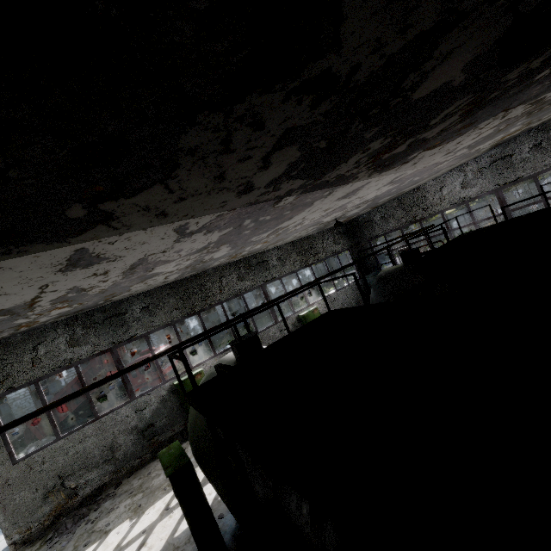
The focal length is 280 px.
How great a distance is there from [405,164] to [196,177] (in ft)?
23.3

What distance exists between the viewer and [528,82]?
5410 millimetres

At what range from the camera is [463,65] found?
3.63 meters

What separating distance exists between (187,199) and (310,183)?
3.06 m

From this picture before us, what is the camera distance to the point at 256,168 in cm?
421

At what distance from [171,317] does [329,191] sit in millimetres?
9549

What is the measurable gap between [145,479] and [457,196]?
63.7 ft

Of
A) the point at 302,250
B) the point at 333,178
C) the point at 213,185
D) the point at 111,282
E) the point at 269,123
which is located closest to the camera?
the point at 269,123

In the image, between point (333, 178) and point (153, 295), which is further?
point (153, 295)

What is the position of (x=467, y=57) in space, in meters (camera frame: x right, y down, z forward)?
(2.42, -2.75, 3.47)

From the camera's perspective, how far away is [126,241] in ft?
16.7

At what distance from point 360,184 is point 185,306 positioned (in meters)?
9.76

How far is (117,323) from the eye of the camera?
12086 mm

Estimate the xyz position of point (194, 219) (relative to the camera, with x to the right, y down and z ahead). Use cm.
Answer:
(-159, -110, 539)

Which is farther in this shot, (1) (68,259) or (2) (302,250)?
(2) (302,250)

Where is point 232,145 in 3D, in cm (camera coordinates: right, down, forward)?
(-51, -155, 327)

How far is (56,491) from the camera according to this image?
33.0ft

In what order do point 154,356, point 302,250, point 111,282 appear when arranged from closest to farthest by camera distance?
point 154,356 → point 111,282 → point 302,250

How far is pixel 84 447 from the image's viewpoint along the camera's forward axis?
10.7 metres

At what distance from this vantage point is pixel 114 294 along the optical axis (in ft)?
33.4

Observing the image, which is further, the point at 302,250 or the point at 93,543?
the point at 302,250

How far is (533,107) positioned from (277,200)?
791 centimetres

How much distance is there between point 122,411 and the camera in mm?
11531
